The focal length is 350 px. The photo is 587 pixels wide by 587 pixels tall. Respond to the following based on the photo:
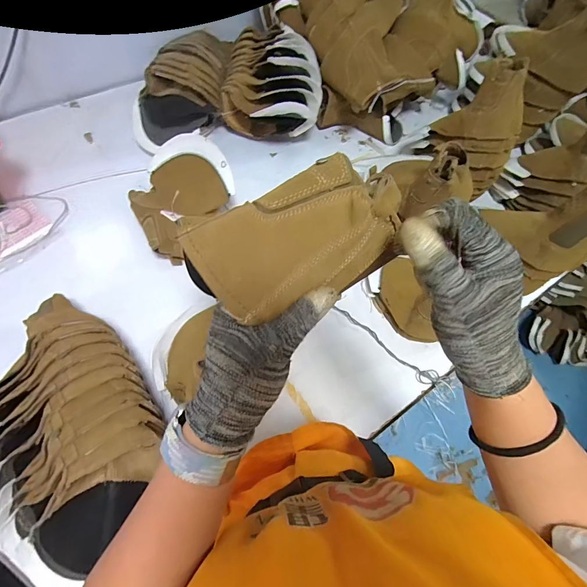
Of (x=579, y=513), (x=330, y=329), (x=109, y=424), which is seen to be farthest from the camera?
(x=330, y=329)

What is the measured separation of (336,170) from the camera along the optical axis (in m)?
0.231

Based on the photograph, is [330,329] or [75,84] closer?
[330,329]

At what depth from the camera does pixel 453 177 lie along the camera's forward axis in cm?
68.1

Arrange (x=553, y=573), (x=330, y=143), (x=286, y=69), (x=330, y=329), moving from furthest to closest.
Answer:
(x=330, y=143)
(x=286, y=69)
(x=330, y=329)
(x=553, y=573)

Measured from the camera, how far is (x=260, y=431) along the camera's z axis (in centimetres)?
63.8

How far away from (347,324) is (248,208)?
0.544 m

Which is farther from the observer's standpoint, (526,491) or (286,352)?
(526,491)

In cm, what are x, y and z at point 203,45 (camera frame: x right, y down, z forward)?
(-26.0, -71.9, 100.7)

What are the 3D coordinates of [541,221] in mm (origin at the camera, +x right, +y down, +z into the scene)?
(529, -153, 743)

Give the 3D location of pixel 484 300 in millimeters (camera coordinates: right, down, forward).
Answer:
(124, 5, 226)

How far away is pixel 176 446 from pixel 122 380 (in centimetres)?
33.7

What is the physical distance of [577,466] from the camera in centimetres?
26.9

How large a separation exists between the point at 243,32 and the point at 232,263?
111.0cm

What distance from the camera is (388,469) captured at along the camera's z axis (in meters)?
0.408

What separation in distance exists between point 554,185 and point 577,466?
77.8cm

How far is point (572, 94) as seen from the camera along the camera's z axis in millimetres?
951

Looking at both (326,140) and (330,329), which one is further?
(326,140)

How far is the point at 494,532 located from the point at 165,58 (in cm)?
116.2

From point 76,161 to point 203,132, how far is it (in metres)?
0.353

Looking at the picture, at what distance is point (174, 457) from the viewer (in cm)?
24.2

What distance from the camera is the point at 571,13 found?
99.5 cm

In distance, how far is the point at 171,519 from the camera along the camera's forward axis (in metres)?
0.257
